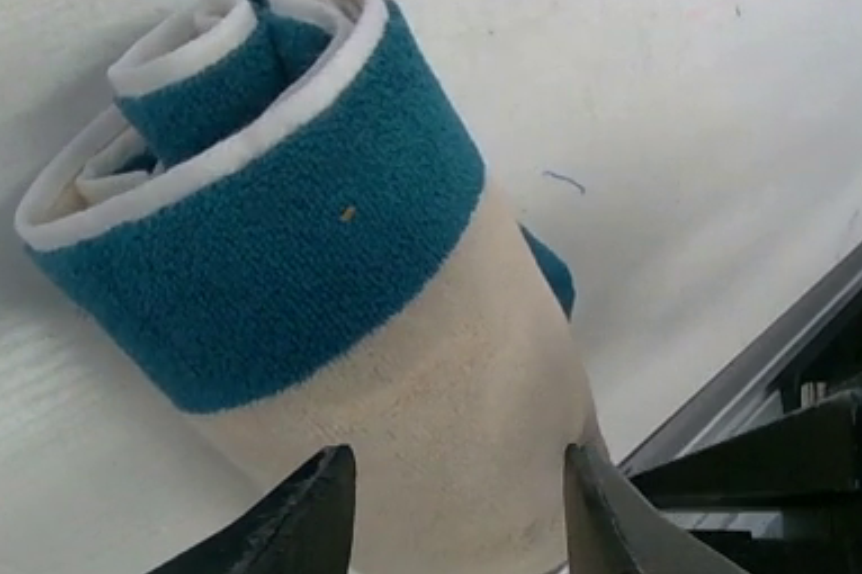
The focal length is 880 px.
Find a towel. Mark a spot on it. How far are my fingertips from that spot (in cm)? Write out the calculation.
Where the fingertips would meet: at (461, 451), depth ≈ 14.8 cm
Towel: at (282, 226), depth ≈ 17.0 cm
Ahead = object depth − fingertip depth = 17.0 − 14.8 = 2.2 cm
Right of the fingertips ≈ -3.6 cm
Down from the fingertips ≈ -4.0 cm
Straight-line distance = √(ahead² + right² + down²) = √(2.2² + (-3.6)² + (-4.0)²) = 5.8 cm
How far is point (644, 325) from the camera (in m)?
0.396
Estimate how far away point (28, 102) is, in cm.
21.7
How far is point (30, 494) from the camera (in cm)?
23.2
